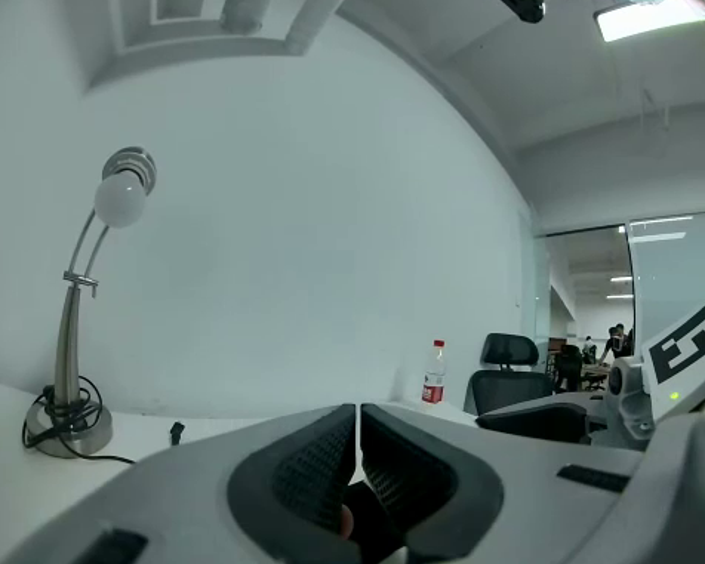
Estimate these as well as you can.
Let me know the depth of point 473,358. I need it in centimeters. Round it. 98 cm.
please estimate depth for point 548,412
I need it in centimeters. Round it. 12 cm.
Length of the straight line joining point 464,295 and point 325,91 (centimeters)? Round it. 99 cm.
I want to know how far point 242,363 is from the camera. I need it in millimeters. 446 mm.
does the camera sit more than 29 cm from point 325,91 Yes.
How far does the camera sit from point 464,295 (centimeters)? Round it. 96 cm.
